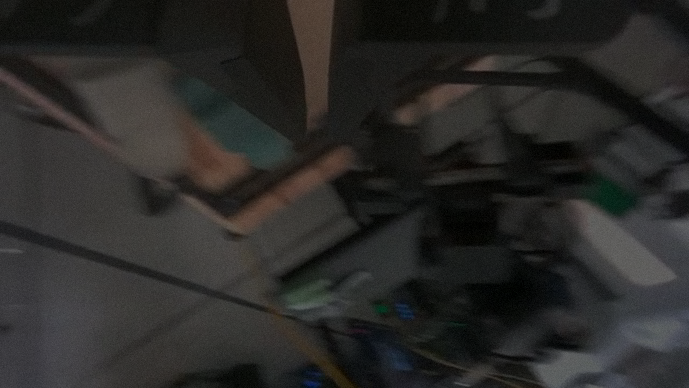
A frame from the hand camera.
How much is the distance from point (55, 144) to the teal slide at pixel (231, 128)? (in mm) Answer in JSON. {"value_mm": 1268}
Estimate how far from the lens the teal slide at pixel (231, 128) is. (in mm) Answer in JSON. {"value_mm": 543}
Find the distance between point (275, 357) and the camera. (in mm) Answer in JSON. {"value_mm": 5076}
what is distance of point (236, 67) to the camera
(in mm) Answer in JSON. {"value_mm": 63}
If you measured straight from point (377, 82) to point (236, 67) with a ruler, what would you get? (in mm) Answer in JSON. {"value_mm": 26}
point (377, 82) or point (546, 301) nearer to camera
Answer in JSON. {"value": "point (377, 82)"}
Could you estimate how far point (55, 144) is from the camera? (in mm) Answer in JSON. {"value_mm": 1359}
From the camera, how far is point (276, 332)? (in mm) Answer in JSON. {"value_mm": 4363}
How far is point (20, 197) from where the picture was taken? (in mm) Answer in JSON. {"value_mm": 1454}
